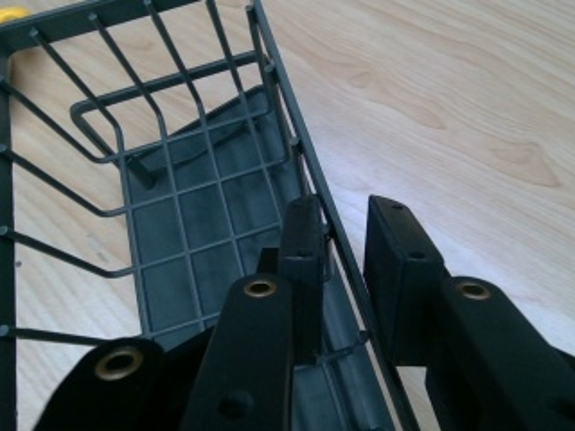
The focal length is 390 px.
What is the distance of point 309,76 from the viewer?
0.790 feet

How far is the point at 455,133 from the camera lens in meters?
0.214

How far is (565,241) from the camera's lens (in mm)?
185

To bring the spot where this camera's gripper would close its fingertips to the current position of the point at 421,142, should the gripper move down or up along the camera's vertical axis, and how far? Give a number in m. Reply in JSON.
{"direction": "up", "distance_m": 0.047}

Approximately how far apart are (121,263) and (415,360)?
17.3 cm

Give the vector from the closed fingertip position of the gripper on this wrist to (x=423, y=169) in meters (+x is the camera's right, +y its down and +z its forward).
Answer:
(0.058, -0.031, 0.097)

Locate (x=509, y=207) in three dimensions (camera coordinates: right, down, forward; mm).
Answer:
(115, -4, 195)

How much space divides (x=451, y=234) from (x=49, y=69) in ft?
0.895

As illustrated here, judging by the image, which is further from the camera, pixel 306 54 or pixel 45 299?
pixel 306 54

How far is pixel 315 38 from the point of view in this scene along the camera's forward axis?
252 mm

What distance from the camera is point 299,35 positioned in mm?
255

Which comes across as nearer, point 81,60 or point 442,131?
point 442,131

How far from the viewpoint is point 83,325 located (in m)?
0.200

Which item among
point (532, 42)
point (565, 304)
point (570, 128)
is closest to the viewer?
point (565, 304)

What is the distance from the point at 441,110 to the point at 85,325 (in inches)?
8.77

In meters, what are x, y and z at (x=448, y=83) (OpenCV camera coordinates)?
(0.096, -0.079, 0.227)

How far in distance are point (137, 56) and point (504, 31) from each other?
0.777 feet

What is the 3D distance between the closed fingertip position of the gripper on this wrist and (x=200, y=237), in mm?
121

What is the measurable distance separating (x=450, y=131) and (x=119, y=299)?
0.651ft

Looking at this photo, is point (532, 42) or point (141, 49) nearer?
point (532, 42)

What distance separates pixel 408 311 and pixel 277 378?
36 mm

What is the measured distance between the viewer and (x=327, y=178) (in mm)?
214

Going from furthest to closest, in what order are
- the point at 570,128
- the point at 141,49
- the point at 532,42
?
the point at 141,49, the point at 532,42, the point at 570,128

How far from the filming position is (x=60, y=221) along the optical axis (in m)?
0.223

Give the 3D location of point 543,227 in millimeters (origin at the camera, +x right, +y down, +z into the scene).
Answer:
(130, 6, 189)

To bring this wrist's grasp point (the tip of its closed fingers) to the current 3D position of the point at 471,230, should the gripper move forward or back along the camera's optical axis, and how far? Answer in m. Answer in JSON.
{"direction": "forward", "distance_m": 0.082}

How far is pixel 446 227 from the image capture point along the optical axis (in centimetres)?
19.6
